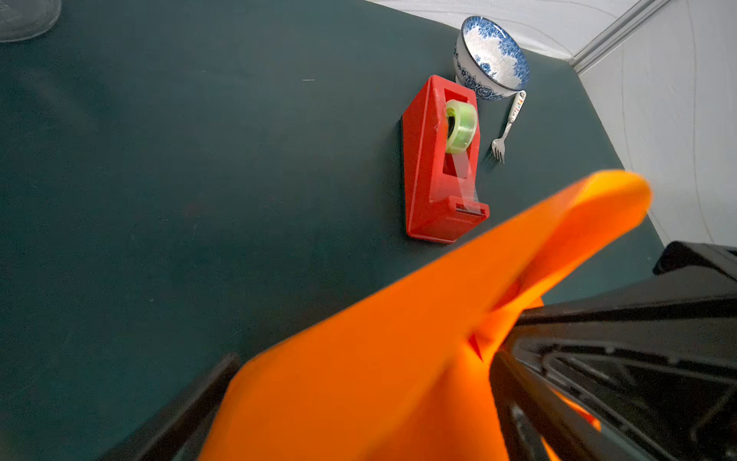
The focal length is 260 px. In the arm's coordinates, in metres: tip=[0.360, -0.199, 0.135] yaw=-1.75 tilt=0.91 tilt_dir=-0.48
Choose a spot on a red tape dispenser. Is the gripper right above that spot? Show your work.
Red tape dispenser: pixel (436, 179)
Spot straight below the gripper: (305, 351)
Gap right in the picture ≈ 0.108 m
Gap up in the picture ≈ 0.141 m
Picture right, in the arm's axes = (cos(yaw), sin(yaw)) = (cos(-1.75), sin(-1.75)) = (-0.178, -0.984)
Picture up, in the arm's axes = (-sin(yaw), cos(yaw)) = (0.984, -0.178)
Move = gap right * picture right + gap up * picture up = 0.108 * (-0.178, -0.984) + 0.141 * (0.984, -0.178) = (0.120, -0.131) m
Goal = tip + move = (0.360, -0.199) + (0.120, -0.131) = (0.480, -0.330) m
Distance to move = sqrt(0.120^2 + (-0.131)^2) = 0.178 m
Lined up (within 0.02 m)? 0.178 >= 0.02, so no
